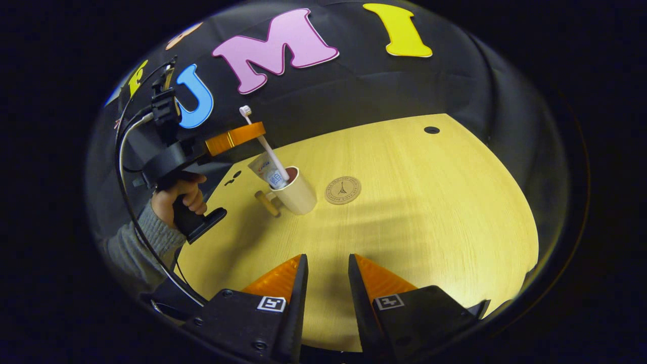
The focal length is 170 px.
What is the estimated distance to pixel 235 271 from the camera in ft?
1.008

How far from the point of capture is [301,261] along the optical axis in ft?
0.431

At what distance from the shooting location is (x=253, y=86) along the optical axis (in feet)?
1.376

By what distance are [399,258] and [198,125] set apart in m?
0.862

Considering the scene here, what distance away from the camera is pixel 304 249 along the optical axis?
0.976 feet

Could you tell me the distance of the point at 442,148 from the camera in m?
0.346

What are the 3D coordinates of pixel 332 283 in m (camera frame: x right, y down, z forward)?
(0.013, 0.182, 0.226)

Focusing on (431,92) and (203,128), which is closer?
(431,92)

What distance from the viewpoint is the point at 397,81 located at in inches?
15.68

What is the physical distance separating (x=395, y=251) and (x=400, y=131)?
43.1 cm

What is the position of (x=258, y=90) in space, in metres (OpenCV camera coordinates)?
(-0.229, -0.379, 0.437)

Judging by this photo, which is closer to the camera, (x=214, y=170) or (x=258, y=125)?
(x=258, y=125)

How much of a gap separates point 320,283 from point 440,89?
0.756 m

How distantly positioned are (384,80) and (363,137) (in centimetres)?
24.8

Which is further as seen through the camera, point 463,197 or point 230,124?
point 230,124

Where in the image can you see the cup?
(297, 191)

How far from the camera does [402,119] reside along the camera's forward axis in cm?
53.2

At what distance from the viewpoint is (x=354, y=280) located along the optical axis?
10.2cm

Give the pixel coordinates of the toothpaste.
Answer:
[268, 172]
